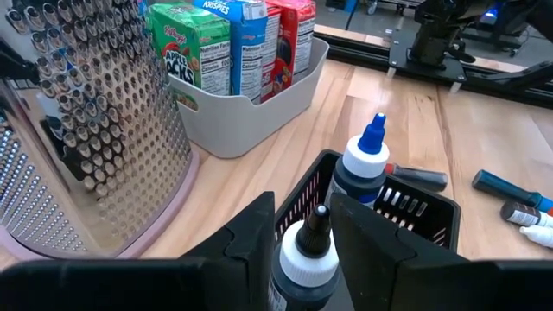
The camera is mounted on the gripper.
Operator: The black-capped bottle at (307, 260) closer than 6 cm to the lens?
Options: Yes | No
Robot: No
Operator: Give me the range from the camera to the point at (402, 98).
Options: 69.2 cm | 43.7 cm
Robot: 43.7 cm
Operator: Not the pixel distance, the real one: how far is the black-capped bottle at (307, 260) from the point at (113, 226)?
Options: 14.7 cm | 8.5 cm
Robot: 14.7 cm
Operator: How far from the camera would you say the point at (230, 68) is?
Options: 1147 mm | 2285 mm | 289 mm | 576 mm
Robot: 289 mm
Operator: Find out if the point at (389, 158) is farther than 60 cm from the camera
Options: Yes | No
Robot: No
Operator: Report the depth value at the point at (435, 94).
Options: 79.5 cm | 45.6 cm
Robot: 45.6 cm
